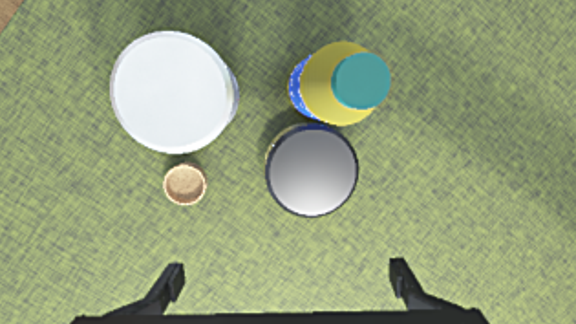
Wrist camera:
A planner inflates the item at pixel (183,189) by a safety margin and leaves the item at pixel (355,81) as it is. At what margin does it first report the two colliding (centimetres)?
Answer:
10.4 centimetres.
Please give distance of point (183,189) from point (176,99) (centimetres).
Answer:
13.6 centimetres.
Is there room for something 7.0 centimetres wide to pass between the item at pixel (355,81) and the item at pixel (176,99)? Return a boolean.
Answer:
False
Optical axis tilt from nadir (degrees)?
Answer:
12°.
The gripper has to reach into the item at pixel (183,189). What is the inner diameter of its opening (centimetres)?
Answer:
3.4 centimetres.
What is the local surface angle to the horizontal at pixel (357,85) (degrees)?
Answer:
0°.
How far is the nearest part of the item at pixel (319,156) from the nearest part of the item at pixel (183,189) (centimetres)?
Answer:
5.4 centimetres.
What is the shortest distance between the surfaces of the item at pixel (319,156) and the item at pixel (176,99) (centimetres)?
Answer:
4.2 centimetres.
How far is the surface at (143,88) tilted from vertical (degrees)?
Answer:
90°.
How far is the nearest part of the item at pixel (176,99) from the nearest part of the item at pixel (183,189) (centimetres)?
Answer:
2.6 centimetres.
